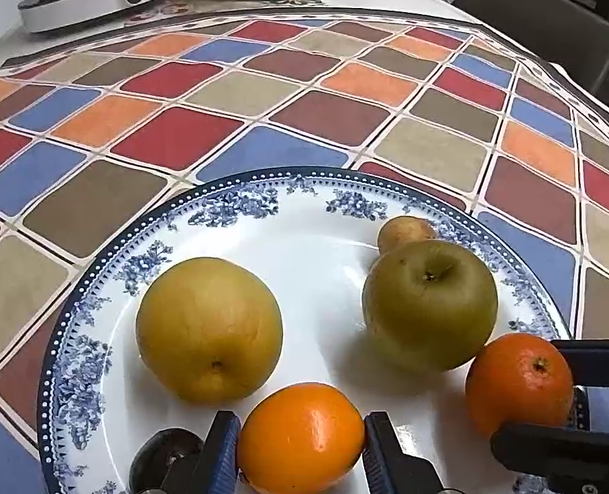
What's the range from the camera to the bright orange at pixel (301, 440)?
9.9 cm
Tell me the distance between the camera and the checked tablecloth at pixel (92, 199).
21.5 cm
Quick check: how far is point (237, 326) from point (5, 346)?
12.2 cm
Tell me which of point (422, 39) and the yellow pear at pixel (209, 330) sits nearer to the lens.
the yellow pear at pixel (209, 330)
